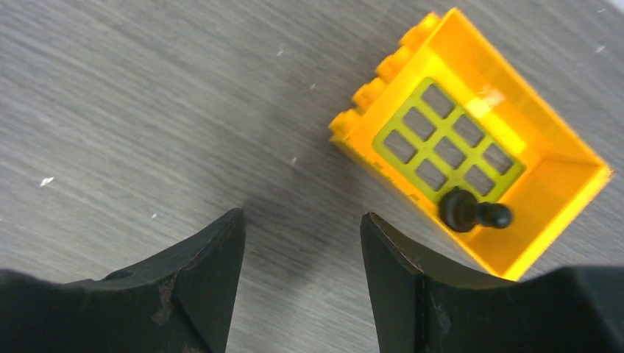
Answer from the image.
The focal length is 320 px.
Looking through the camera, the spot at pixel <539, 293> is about 4.0 cm away.
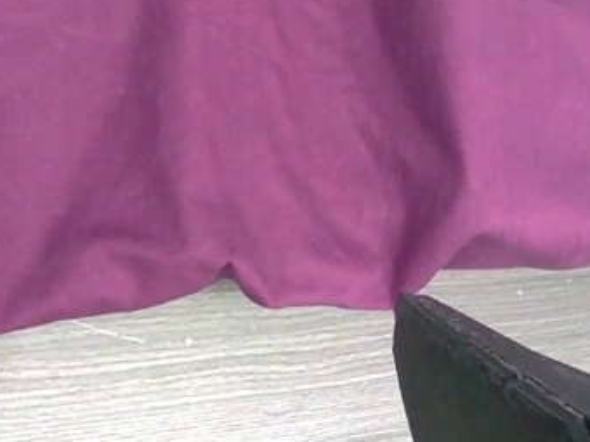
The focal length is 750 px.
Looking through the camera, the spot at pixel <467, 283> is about 45.9 cm away.
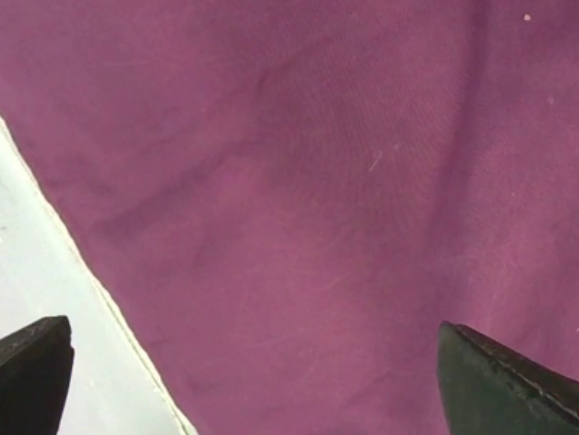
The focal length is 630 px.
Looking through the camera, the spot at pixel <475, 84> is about 25.5 cm away.
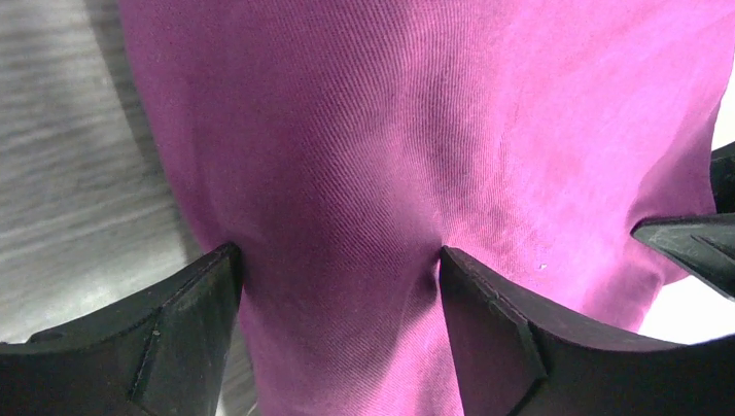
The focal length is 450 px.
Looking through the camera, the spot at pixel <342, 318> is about 12.8 cm away.
